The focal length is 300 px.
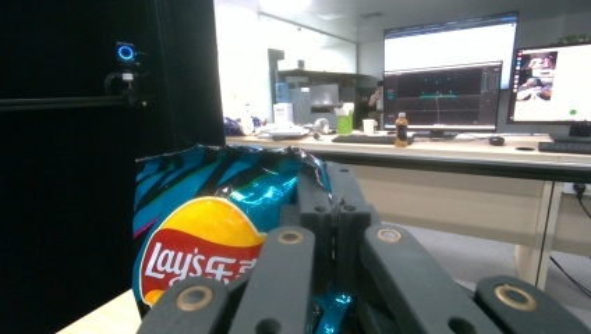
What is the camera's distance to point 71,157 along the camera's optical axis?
1181 mm

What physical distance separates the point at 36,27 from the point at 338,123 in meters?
1.50

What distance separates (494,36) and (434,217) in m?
2.46

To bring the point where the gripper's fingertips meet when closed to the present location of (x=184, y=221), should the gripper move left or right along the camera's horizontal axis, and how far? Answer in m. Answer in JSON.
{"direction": "left", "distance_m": 0.053}

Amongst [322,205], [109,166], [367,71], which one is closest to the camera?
[322,205]

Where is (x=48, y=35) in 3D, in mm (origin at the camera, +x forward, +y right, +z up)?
(1121, -919, 493)

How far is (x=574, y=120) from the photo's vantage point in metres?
1.38

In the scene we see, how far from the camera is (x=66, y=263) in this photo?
1.19m

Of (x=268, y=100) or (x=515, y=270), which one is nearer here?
(x=515, y=270)

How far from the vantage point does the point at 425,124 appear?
1.72m

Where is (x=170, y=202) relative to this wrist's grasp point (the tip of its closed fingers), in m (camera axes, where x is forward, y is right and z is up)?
(0.018, -0.062, -0.008)

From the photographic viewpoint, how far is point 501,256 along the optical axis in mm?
1807

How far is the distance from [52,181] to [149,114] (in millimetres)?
489

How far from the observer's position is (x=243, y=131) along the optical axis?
6.757ft

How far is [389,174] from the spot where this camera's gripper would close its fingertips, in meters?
1.49

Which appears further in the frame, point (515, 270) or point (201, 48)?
point (515, 270)

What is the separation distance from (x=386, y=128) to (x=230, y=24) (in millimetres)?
2871

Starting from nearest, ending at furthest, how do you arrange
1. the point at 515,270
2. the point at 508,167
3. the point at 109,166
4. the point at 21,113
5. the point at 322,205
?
the point at 322,205 < the point at 508,167 < the point at 21,113 < the point at 109,166 < the point at 515,270

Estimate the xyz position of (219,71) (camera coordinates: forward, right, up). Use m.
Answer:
(1.396, -0.349, 0.443)

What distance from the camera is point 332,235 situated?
8.5 cm

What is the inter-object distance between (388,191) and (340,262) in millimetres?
1552

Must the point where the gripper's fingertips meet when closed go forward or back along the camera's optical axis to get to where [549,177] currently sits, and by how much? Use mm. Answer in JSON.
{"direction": "forward", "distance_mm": 725}

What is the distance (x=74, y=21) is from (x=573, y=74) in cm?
211.4

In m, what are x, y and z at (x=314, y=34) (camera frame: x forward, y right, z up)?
(4.858, 0.305, 2.148)

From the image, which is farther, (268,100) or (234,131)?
(268,100)

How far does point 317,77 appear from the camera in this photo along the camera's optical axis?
463.2 cm

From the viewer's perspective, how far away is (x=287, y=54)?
15.924ft
